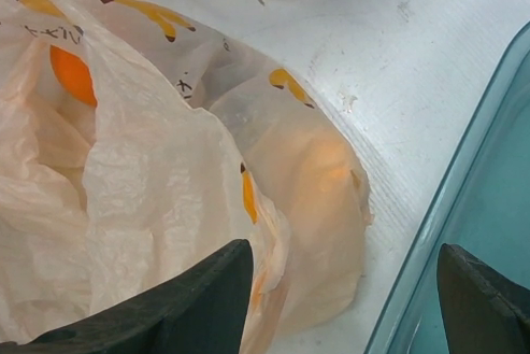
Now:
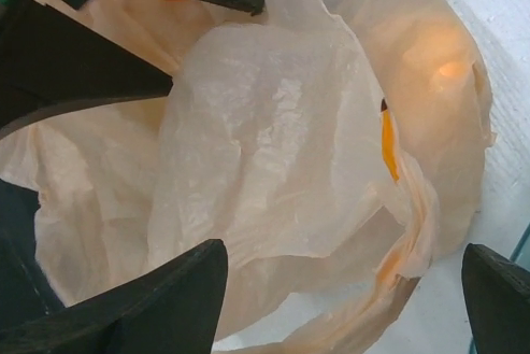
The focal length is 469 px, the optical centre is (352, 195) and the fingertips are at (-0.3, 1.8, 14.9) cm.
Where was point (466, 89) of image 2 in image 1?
[347, 188]
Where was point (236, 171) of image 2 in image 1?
[152, 253]
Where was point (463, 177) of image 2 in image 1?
[350, 252]
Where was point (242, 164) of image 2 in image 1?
[156, 245]
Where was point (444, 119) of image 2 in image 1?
[333, 211]
